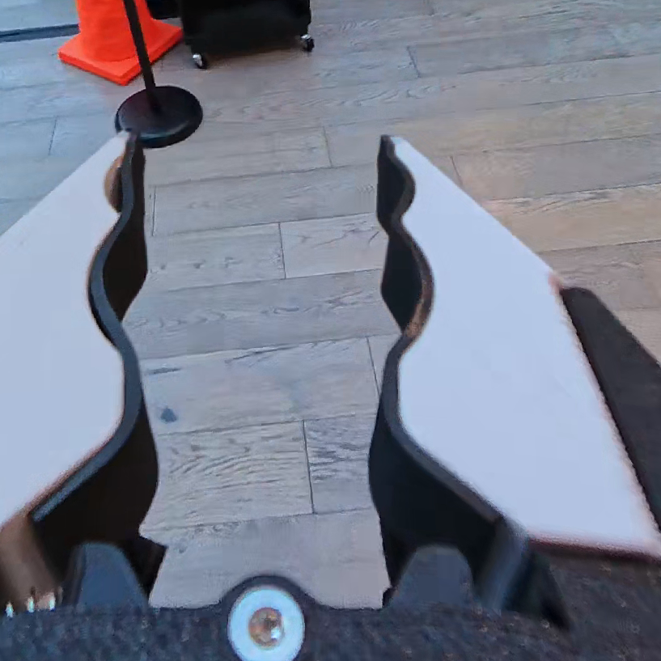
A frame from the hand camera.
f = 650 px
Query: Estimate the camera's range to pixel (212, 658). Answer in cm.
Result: 5.5 centimeters
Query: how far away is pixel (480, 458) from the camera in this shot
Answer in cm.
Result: 7.5 centimeters
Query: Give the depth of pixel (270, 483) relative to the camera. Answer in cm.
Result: 120.6 centimeters
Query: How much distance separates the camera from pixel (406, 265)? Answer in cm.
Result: 10.3 centimeters
